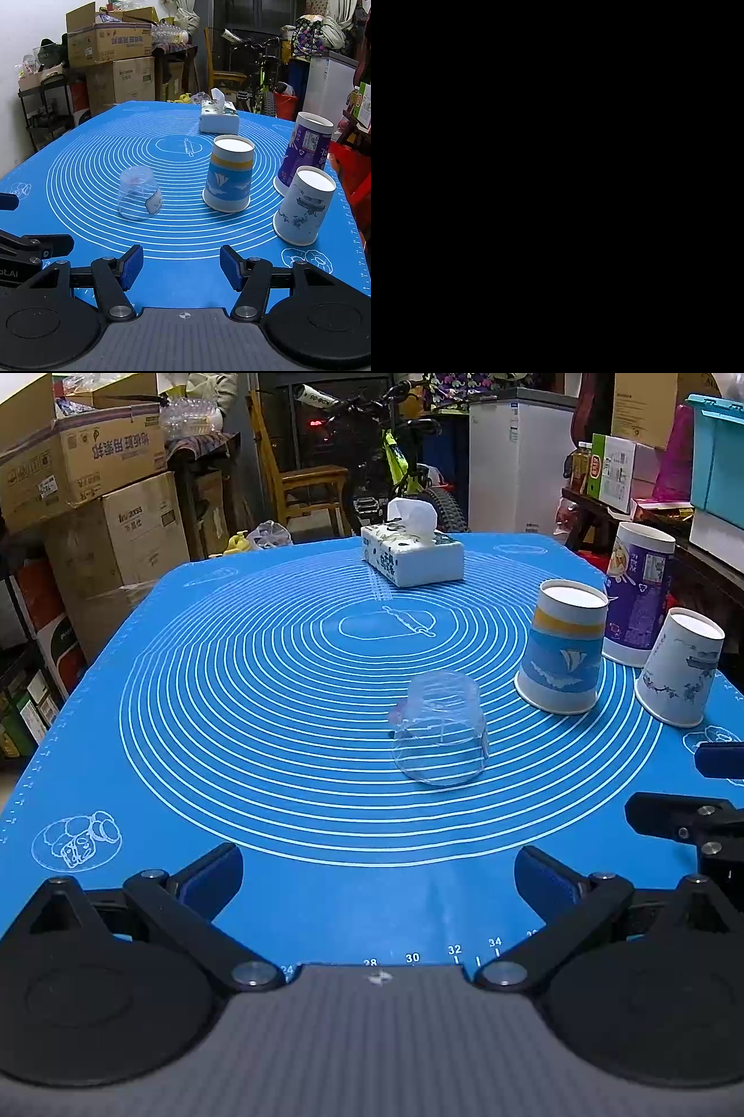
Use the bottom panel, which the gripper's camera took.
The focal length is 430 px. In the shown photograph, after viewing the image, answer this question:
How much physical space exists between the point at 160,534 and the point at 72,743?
1.009 metres

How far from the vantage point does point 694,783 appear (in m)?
0.239

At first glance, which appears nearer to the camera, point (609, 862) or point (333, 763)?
point (609, 862)

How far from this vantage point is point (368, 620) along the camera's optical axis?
1.403ft

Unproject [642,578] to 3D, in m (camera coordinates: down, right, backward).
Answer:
(-0.146, 0.236, -0.297)

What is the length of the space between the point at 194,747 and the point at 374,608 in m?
0.251

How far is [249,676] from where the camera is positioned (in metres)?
0.366

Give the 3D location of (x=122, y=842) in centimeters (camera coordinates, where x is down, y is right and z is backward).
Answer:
(6.3, -16.2, -23.7)

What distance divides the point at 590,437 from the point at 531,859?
1.504m

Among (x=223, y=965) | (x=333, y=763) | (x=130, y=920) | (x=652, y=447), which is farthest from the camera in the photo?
(x=652, y=447)

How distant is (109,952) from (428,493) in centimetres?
107.1

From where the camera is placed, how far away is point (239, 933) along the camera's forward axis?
0.635 ft

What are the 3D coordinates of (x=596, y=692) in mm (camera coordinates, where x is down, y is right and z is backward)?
(-45, 188, -321)

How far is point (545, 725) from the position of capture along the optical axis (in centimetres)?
29.4

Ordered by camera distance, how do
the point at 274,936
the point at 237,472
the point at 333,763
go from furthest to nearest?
the point at 237,472 → the point at 333,763 → the point at 274,936

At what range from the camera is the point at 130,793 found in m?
0.268

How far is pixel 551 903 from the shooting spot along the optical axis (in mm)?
109

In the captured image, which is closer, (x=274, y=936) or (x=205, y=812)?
(x=274, y=936)

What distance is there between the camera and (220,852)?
5.04 inches

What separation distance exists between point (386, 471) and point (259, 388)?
4.273 feet

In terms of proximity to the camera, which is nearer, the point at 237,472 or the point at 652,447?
the point at 652,447

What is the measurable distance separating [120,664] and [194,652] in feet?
0.322

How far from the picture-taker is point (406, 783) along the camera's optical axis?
0.263 meters
